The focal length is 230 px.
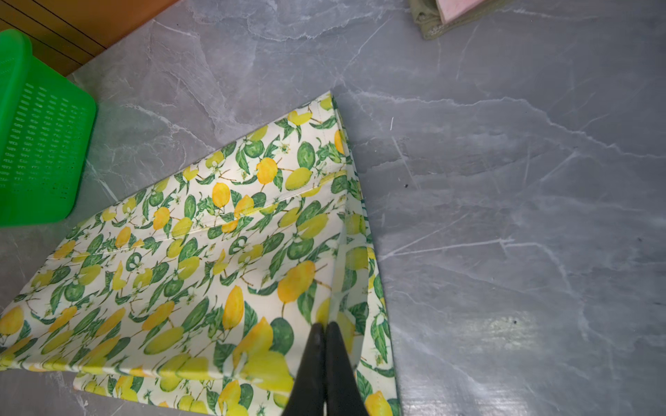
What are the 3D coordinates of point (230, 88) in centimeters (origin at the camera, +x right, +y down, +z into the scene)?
(-11.9, -13.2, 29.2)

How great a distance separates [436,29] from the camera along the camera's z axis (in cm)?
21.0

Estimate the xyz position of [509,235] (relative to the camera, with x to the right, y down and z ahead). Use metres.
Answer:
(0.136, 0.024, 0.172)

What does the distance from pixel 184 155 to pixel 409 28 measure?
0.290 meters

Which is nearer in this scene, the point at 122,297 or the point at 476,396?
the point at 476,396

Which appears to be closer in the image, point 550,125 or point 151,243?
point 550,125

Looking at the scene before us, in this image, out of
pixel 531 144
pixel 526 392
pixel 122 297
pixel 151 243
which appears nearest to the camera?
pixel 526 392

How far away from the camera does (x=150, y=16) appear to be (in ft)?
1.345

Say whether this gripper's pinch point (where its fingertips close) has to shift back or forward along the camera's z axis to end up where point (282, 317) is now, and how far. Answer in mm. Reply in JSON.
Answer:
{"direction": "forward", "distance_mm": 28}

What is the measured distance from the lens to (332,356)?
0.073 meters

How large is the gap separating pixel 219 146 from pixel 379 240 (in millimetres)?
214

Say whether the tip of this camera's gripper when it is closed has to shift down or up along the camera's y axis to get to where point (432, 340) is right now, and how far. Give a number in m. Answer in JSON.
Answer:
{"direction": "down", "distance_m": 0.049}

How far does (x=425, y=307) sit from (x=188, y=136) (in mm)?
323

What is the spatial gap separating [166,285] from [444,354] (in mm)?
234

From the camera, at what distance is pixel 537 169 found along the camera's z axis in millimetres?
173

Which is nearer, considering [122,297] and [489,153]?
[489,153]

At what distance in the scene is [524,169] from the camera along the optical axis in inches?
6.91

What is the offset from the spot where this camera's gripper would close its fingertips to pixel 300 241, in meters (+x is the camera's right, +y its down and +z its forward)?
(-0.015, -0.026, 0.057)

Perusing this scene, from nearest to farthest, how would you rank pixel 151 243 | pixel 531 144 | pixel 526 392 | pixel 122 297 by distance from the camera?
pixel 526 392
pixel 531 144
pixel 122 297
pixel 151 243

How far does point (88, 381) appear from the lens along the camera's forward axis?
0.258 meters

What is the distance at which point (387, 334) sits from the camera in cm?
18.5

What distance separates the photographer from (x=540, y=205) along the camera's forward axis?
0.169m

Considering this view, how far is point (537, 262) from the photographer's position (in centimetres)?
16.4

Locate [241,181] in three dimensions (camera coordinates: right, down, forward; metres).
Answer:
(-0.081, -0.018, 0.226)

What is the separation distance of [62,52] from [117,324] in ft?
1.761

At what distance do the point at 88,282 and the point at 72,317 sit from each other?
0.122ft

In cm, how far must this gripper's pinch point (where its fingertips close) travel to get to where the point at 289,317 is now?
3.1
